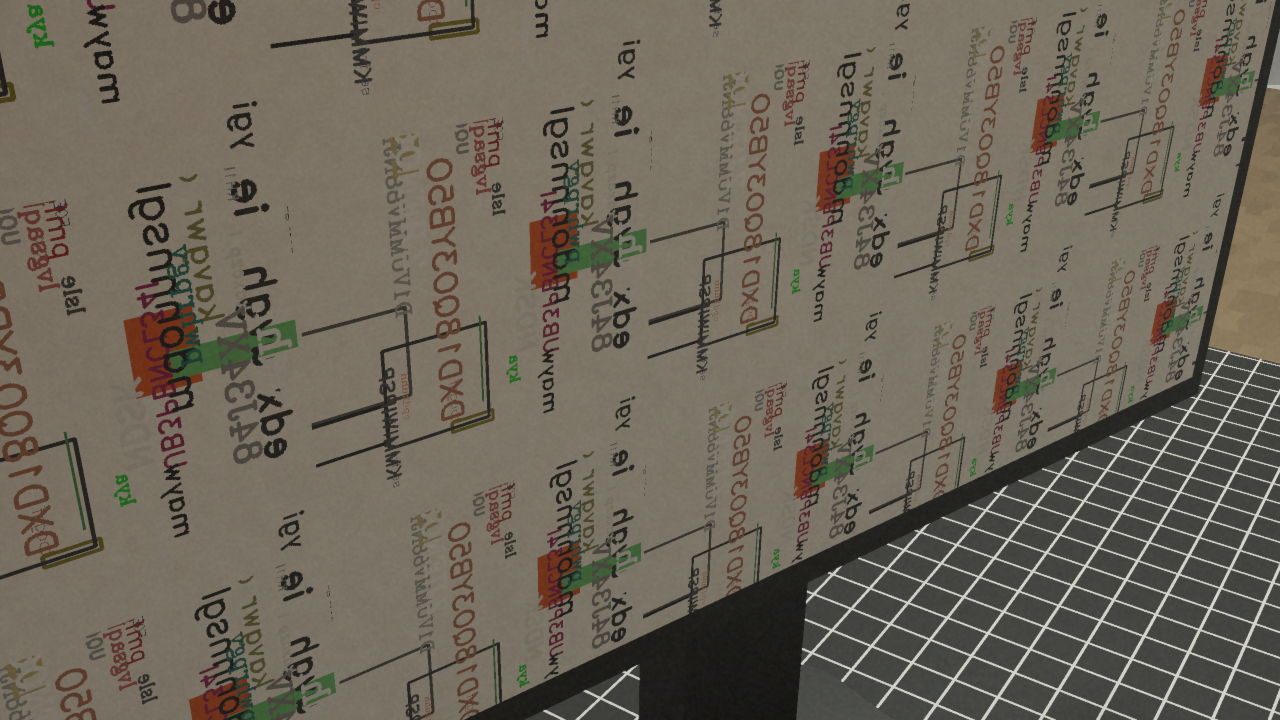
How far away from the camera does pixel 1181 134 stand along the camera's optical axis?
49.6 centimetres

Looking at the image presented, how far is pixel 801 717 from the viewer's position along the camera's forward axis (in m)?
0.58

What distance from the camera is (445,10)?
29.0 centimetres

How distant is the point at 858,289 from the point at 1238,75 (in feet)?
0.67

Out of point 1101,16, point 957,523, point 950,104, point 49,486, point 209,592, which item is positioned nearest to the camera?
point 49,486

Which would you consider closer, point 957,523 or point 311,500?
point 311,500

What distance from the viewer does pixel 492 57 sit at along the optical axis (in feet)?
0.99

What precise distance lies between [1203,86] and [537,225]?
0.965 feet

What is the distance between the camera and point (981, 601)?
0.67 m

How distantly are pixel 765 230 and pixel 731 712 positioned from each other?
0.609 feet

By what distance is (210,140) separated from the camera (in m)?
0.27

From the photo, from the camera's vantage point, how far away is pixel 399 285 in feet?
1.01

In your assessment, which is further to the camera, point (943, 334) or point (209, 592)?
point (943, 334)

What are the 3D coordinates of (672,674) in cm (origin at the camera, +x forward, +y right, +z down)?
(45.3, 1.1, 10.7)

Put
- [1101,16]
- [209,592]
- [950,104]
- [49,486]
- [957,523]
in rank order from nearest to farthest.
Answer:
[49,486], [209,592], [950,104], [1101,16], [957,523]

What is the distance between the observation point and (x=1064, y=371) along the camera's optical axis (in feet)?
1.66

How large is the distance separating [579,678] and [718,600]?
54 mm

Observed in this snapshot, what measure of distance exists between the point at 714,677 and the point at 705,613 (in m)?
0.04

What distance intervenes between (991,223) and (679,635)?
0.556 feet

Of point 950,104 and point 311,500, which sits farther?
point 950,104

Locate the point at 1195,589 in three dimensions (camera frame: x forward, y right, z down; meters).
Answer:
(0.686, 0.285, 0.118)

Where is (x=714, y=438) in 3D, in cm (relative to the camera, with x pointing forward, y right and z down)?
(39.6, 2.2, 2.3)

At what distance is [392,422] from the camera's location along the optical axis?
322 millimetres
